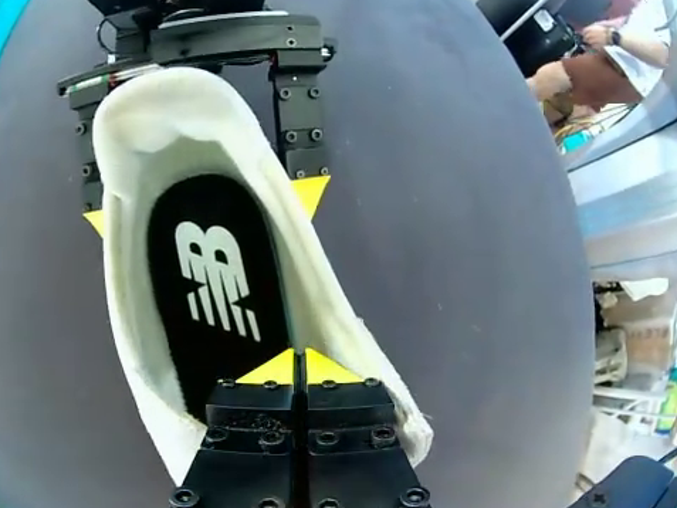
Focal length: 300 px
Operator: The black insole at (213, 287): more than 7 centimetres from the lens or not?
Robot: yes
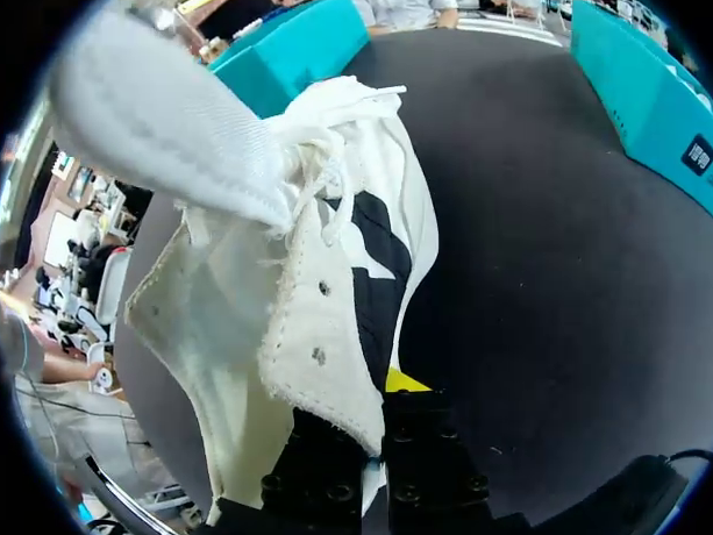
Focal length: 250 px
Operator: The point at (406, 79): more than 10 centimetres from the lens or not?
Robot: yes
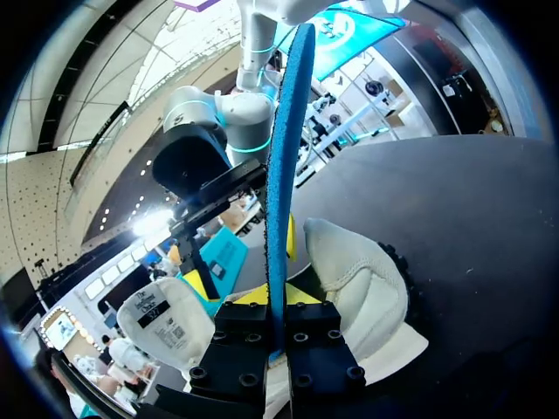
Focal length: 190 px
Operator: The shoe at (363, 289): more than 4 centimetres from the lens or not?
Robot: yes
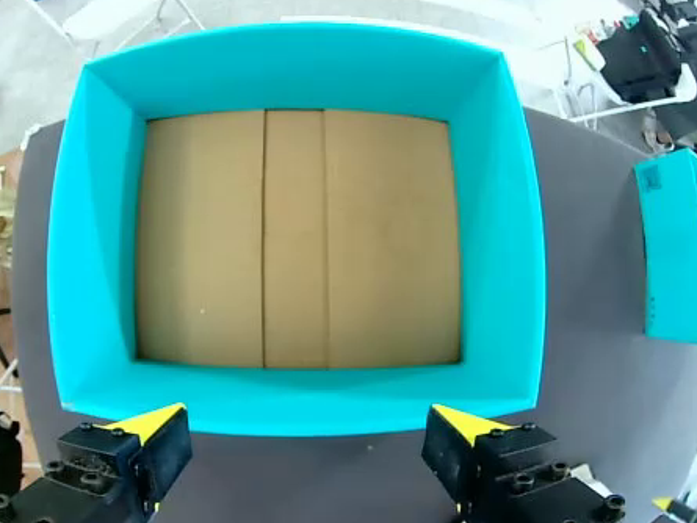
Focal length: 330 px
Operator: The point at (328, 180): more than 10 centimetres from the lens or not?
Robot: yes
